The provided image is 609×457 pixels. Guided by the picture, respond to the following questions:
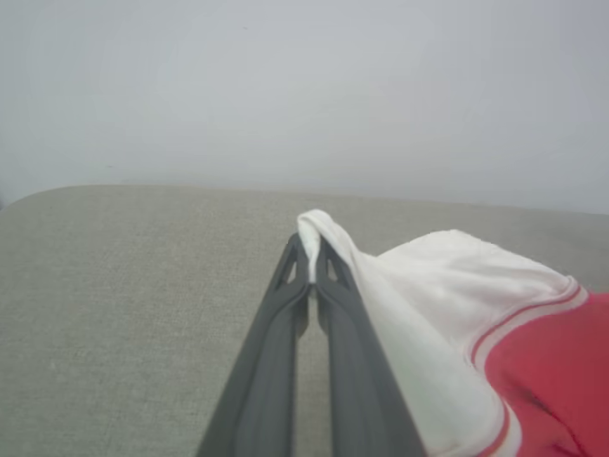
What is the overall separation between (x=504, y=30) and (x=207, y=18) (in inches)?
18.54

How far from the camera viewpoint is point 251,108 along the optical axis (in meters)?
0.547

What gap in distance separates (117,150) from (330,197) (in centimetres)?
42.9

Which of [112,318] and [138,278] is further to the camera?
[138,278]

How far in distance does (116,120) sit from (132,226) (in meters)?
0.305

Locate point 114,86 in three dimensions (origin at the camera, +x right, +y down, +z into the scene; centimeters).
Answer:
(-32.1, -24.0, 53.0)

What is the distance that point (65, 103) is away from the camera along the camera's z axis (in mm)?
549

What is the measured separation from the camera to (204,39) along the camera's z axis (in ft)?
1.584

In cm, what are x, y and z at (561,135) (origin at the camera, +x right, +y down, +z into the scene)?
(51.6, -18.7, 57.1)

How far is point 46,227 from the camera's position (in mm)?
369

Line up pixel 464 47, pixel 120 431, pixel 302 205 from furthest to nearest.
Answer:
pixel 464 47 > pixel 302 205 > pixel 120 431

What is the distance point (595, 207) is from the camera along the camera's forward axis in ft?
2.223

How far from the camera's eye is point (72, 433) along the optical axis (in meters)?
0.204

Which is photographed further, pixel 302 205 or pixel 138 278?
pixel 302 205

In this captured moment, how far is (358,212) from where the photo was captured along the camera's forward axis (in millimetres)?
420

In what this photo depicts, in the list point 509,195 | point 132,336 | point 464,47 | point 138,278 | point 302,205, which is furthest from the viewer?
point 509,195

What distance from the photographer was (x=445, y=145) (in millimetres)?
585

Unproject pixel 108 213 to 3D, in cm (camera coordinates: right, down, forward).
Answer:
(-24.0, -1.9, 39.4)

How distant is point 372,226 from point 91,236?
1.064ft

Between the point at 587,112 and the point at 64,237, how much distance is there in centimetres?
86.6

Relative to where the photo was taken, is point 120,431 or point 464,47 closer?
point 120,431

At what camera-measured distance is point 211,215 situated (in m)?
0.399

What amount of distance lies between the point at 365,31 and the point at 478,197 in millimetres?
423
